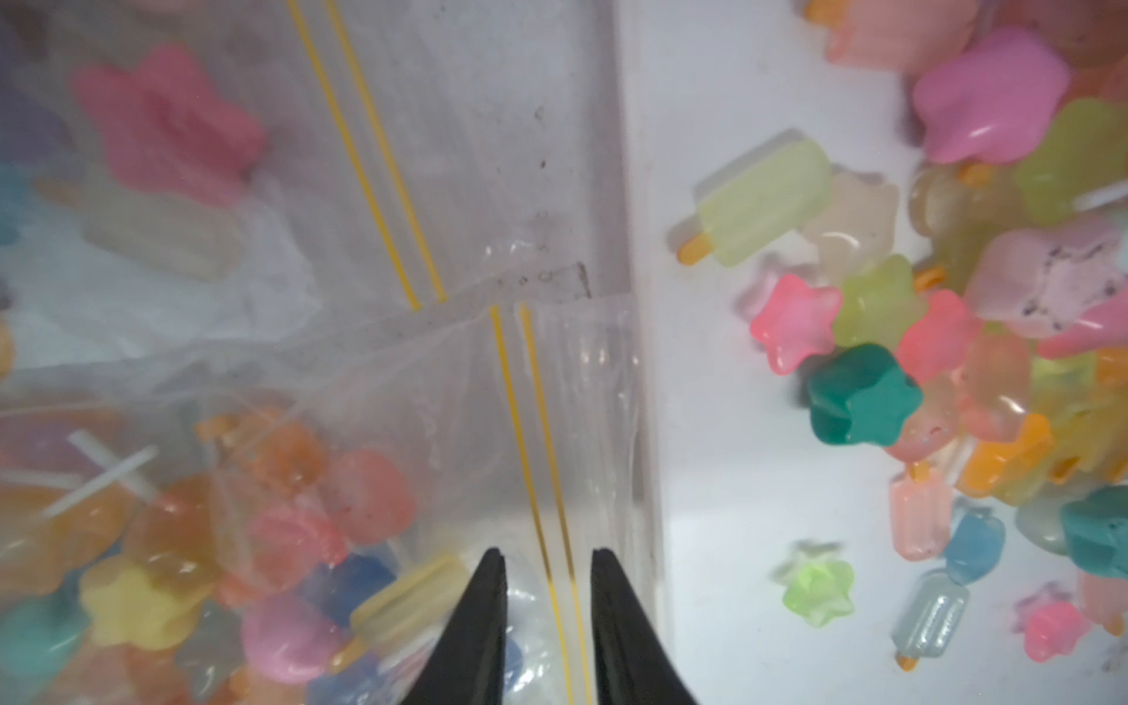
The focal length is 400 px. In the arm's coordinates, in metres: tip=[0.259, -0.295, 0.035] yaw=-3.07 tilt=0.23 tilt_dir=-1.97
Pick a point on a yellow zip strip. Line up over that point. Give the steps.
Yellow zip strip: pixel (373, 209)
Going straight down, the gripper lands at: (551, 529)
Error right in the picture ≈ -0.036 m
Error up in the picture ≈ 0.078 m
Picture right, in the arm's axes = (cos(yaw), sin(yaw)) = (cos(-3.07), sin(-3.07)) = (-0.997, -0.072)
Picture up, in the arm's axes = (-sin(yaw), cos(yaw)) = (0.072, -0.997)
Move = error right · picture right + error up · picture up = -0.036 · (-0.997, -0.072) + 0.078 · (0.072, -0.997) = (0.042, -0.075) m
Target = tip + move = (0.259, -0.295) + (0.042, -0.075) = (0.301, -0.370) m
Length of the move = √(0.042² + (-0.075)²) = 0.086 m
Lined up before the move (within 0.02 m)? 0.086 ≥ 0.02, so no
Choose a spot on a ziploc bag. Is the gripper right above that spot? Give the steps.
Ziploc bag: pixel (311, 480)
Going straight down, the gripper lands at: (551, 529)
Error right in the picture ≈ -0.058 m
Error up in the picture ≈ 0.021 m
Picture right, in the arm's axes = (cos(yaw), sin(yaw)) = (cos(-3.07), sin(-3.07)) = (-0.997, -0.072)
Picture up, in the arm's axes = (-sin(yaw), cos(yaw)) = (0.072, -0.997)
Move = error right · picture right + error up · picture up = -0.058 · (-0.997, -0.072) + 0.021 · (0.072, -0.997) = (0.059, -0.017) m
Target = tip + move = (0.259, -0.295) + (0.059, -0.017) = (0.318, -0.312) m
Length of the move = √(0.059² + (-0.017)²) = 0.061 m
Lined up (within 0.02 m)? 0.061 ≥ 0.02, so no
